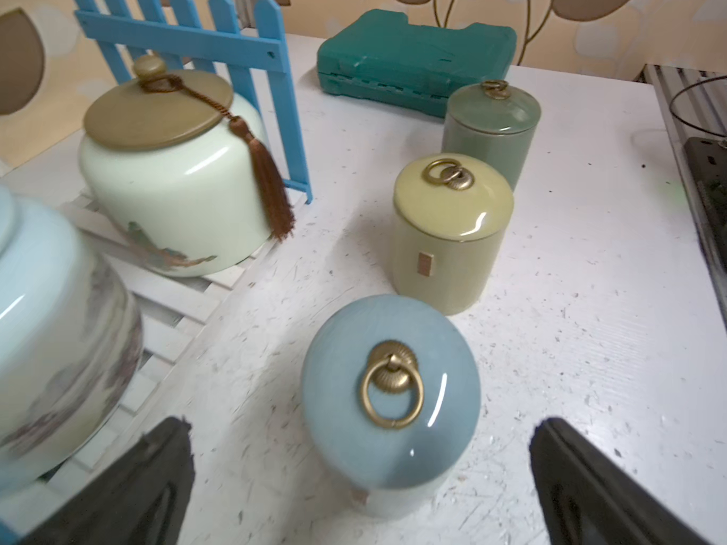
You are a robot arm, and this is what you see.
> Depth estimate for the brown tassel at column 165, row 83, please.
Looks like 24.0 cm.
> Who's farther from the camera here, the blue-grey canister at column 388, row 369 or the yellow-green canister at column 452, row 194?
The yellow-green canister, it's more distant.
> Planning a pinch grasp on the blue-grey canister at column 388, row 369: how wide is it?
Probably around 7.5 cm.
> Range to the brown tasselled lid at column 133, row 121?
It's about 22.4 cm away.
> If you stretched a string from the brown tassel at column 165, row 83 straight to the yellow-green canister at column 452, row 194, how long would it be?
Straight line: 20.3 cm.
